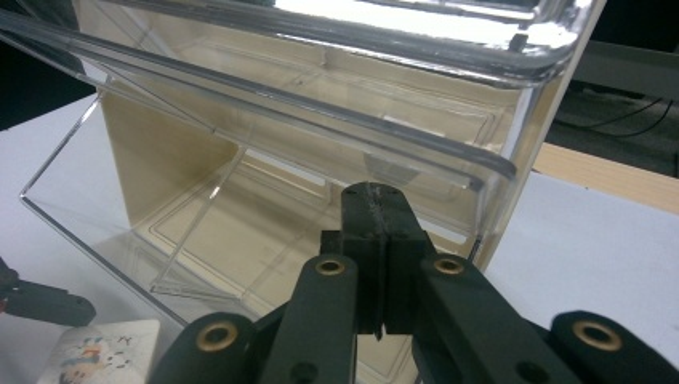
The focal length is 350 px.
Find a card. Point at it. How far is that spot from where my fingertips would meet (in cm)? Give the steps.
Where the fingertips would meet: at (366, 211), depth ~ 11.2 cm
Card: at (103, 357), depth ~ 19.6 cm
Ahead = object depth - fingertip depth = 19.6 - 11.2 = 8.4 cm
Right of the fingertips ~ -14.2 cm
Down from the fingertips ~ 8.8 cm
Straight-line distance = sqrt(ahead**2 + right**2 + down**2) = sqrt(8.4**2 + (-14.2)**2 + 8.8**2) = 18.7 cm
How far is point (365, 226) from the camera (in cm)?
8.8
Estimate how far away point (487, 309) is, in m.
0.059
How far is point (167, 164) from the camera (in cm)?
30.6
